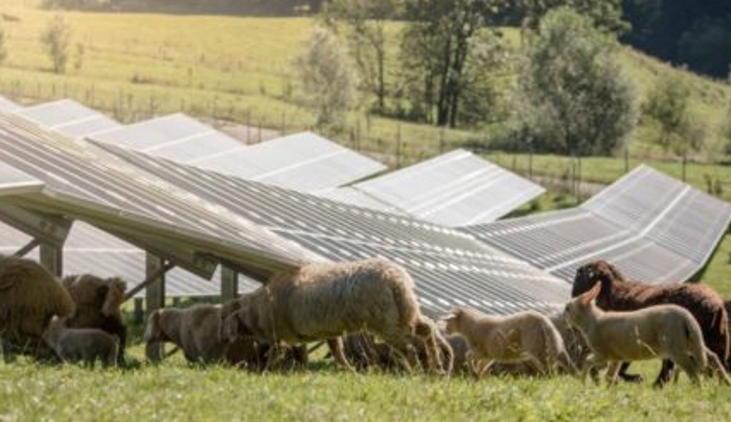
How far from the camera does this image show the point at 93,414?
13.2m

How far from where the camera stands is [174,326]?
22.6 meters

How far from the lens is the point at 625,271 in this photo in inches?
1765

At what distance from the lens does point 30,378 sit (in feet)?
48.7

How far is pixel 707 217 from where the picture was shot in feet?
216

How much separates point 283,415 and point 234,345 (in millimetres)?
7329

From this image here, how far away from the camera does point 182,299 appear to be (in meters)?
39.8

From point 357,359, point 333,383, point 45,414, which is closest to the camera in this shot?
point 45,414

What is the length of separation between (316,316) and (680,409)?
5347 millimetres

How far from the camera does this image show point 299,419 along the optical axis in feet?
45.8

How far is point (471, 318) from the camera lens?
22195 mm

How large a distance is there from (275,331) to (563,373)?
13.7 feet

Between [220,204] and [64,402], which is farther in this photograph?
[220,204]

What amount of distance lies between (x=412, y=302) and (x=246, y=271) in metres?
4.24

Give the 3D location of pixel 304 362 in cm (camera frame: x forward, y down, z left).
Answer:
(2112, 202, 81)

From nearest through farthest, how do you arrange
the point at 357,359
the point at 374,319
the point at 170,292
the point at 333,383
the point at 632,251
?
1. the point at 333,383
2. the point at 374,319
3. the point at 357,359
4. the point at 170,292
5. the point at 632,251

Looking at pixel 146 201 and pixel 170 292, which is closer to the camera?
pixel 146 201

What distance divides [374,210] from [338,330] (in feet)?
60.0

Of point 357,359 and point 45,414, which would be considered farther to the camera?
point 357,359

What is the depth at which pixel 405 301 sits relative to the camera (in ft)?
63.6

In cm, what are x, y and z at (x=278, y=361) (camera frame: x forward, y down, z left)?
(2019, 191, 110)

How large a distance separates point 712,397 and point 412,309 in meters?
4.04

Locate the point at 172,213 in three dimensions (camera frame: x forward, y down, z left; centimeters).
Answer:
(2150, 3, 261)
